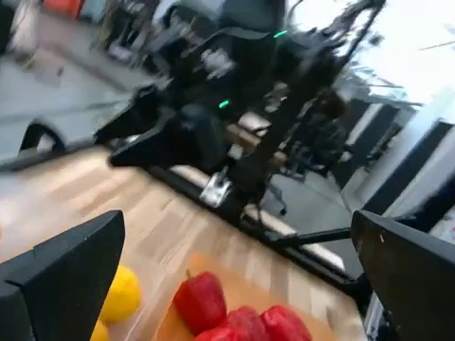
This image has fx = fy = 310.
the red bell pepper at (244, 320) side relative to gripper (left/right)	Right.
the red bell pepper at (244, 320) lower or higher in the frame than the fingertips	Lower.
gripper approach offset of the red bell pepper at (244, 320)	0.202 m.
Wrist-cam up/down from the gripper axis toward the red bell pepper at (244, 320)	Down.
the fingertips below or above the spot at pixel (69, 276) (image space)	Above.
